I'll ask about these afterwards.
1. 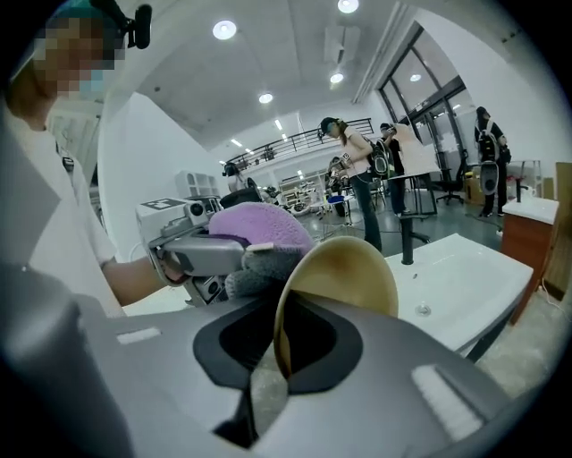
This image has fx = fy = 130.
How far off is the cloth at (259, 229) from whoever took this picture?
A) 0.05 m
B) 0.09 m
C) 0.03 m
B
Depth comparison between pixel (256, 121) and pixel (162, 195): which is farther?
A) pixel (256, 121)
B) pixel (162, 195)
A
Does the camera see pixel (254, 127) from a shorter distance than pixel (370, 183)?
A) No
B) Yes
A
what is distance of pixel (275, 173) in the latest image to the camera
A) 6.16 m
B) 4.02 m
A
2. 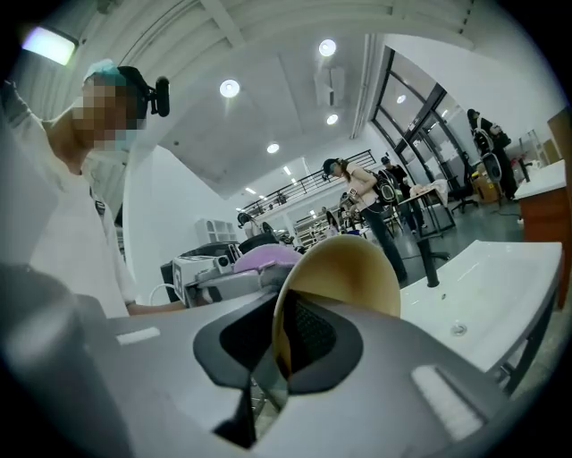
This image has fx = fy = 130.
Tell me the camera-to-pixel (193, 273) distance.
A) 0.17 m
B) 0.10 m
A
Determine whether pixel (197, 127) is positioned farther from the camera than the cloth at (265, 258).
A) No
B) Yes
B
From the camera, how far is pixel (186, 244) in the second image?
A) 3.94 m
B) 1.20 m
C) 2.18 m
C
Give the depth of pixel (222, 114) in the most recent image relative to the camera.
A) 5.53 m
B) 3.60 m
B
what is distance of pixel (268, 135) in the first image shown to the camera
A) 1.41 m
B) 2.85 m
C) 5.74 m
C
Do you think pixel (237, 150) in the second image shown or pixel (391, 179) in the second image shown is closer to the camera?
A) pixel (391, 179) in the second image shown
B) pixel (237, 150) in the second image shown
A
